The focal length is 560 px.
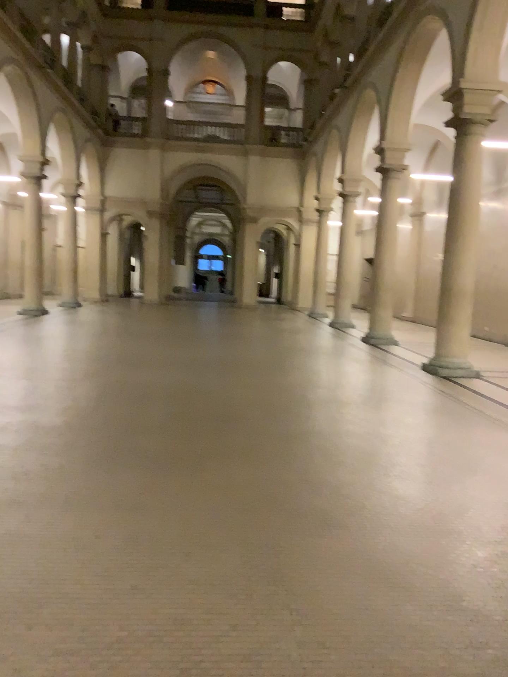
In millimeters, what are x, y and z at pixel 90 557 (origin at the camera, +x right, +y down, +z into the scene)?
(-840, 1170, 2898)

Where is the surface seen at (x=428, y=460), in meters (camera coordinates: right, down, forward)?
(1.46, 1.07, 4.67)

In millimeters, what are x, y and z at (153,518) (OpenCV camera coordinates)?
(-597, 1125, 3377)

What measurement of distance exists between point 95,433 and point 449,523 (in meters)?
2.96

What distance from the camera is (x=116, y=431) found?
16.4 ft

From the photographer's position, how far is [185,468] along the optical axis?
13.9 feet

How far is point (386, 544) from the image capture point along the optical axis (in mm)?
3191

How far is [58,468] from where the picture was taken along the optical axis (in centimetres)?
410

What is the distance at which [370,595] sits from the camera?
2.69m

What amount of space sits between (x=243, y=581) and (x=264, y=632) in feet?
1.23

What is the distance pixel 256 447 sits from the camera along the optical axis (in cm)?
483

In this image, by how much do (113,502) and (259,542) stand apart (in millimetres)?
1018

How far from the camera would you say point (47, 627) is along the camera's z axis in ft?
7.72

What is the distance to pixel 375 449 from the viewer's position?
4.88 metres

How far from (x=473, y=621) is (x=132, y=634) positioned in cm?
150

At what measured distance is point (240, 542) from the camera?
10.3 ft
